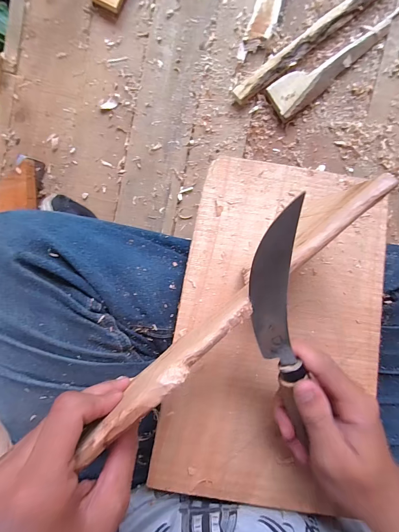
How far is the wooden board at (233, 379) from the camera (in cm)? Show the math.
Edges: (309, 169), (248, 504)
Physical size ≈ 33.6 cm
Size in pixels = sqrt((309 - 248)^2 + (504 - 169)^2) = 341 px
Focal length ≈ 280 px
Depth = focal length * physical size / size in pixels = 280 * 33.6 / 341 = 27.6 cm
